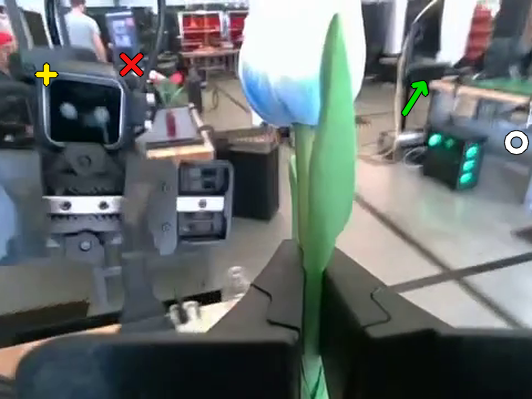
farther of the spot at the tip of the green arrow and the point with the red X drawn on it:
The spot at the tip of the green arrow
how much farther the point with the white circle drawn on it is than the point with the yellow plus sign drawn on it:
252cm
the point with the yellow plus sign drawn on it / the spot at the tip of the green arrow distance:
373cm
